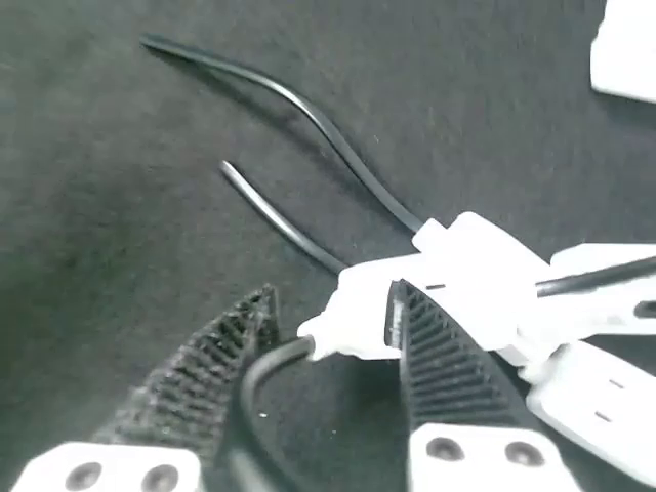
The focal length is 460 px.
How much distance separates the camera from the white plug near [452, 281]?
I'd estimate 13.9 cm.
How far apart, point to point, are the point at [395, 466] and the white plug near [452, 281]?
Estimated: 6.9 cm.
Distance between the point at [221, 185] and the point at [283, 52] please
It's about 5.8 cm.
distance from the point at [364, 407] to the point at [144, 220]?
roughly 10.2 cm
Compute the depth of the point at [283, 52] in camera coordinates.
Its depth is about 18.2 cm.
